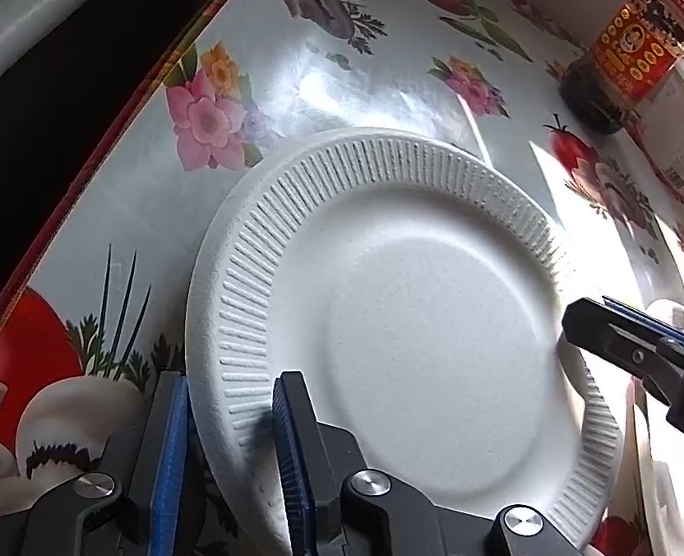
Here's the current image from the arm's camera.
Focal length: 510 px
Compare the point at (279, 414) with the point at (543, 47): which one is closer to the camera?

Should be the point at (279, 414).

Compare the point at (64, 362) with the point at (30, 97): which one is closer to the camera?

Should be the point at (64, 362).

Compare the point at (117, 346) with the point at (561, 217): which one is closer to the camera?

Should be the point at (117, 346).

